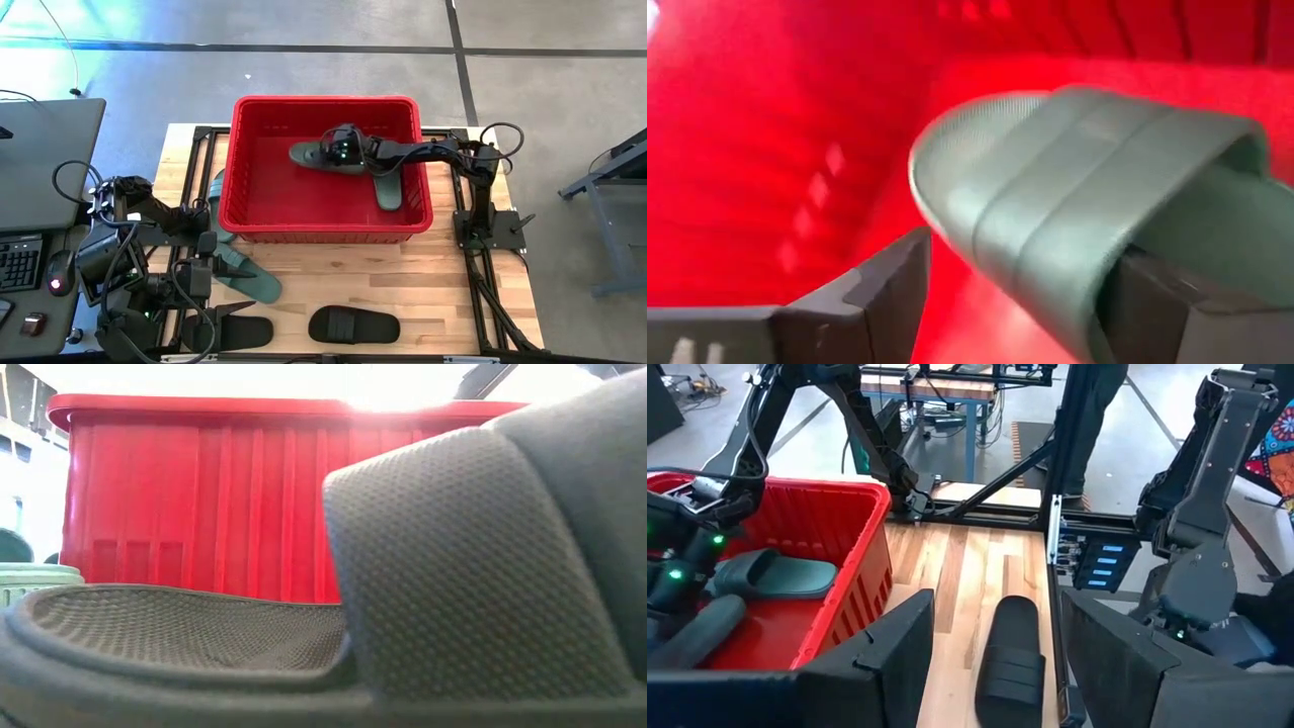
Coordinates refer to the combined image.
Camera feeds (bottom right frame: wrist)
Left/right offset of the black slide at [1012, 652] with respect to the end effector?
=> right 48 mm
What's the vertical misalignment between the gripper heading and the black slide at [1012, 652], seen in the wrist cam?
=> down 262 mm
